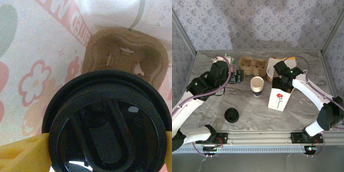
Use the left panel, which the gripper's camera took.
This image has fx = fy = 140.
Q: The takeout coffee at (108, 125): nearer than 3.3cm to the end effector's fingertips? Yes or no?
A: Yes.
